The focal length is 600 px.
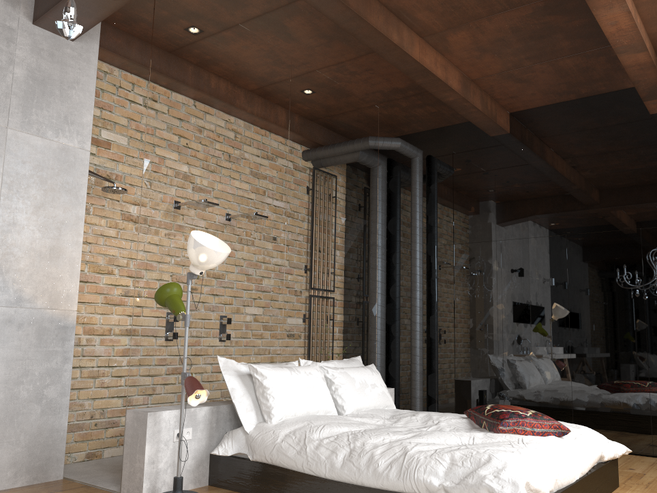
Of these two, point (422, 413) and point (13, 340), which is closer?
point (13, 340)

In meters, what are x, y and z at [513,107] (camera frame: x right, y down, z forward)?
(1.92, -1.44, 6.26)

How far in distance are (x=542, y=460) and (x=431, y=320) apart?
3.55 metres

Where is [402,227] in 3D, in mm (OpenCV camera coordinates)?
(860, -222, 7018)

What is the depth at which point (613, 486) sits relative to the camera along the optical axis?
392cm

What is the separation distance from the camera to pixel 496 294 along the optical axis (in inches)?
245

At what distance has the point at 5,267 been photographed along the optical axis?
12.5ft

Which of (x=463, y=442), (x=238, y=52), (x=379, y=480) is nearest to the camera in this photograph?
(x=379, y=480)

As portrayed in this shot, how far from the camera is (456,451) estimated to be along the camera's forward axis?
9.98ft

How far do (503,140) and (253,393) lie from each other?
398 cm

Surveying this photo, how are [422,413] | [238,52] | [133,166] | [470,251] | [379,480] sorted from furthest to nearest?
1. [470,251]
2. [133,166]
3. [238,52]
4. [422,413]
5. [379,480]

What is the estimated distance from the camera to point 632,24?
13.2ft

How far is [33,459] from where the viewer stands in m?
3.84

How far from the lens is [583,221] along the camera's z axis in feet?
19.0

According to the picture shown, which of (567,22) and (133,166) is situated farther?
(133,166)

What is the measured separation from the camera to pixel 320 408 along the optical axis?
417 cm

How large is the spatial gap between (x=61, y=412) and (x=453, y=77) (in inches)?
161

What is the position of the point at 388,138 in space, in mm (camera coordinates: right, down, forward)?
(635, -1152, 6426)

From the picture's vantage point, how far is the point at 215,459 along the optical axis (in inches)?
153

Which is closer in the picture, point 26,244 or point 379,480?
point 379,480

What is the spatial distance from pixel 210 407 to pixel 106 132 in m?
2.43

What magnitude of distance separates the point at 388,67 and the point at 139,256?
2.88 meters

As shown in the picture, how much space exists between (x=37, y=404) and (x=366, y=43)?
3.38m
